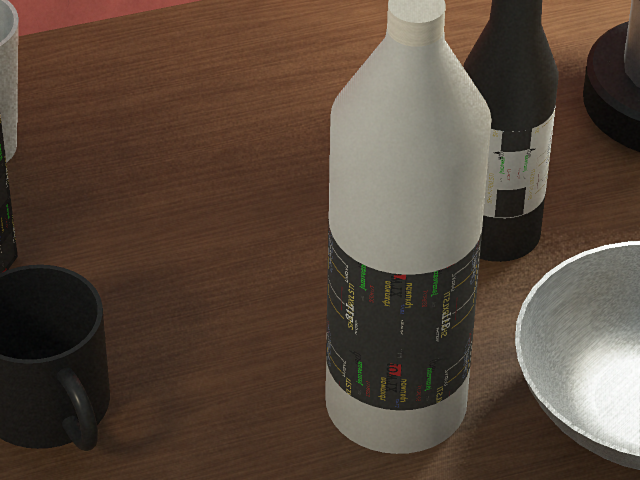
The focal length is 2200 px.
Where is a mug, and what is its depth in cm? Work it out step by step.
Pixel: (57, 383)
Edge pixels: (54, 266), (54, 446)
Span in pixels = 446 - 266 = 180 px
Actual span ≈ 10.9 cm
Distance from the camera = focal length * actual span / span in pixels = 2200 * 10.9 / 180 = 133.2 cm
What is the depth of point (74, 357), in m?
1.29
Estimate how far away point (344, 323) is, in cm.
127.8
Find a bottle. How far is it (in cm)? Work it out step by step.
Pixel: (404, 237)
Edge pixels: (328, 225), (481, 228)
Span in pixels = sqrt((481 - 328)^2 + (228 - 225)^2) = 153 px
Actual span ≈ 8.6 cm
Distance from the camera = focal length * actual span / span in pixels = 2200 * 8.6 / 153 = 123.7 cm
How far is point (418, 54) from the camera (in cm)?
115.2
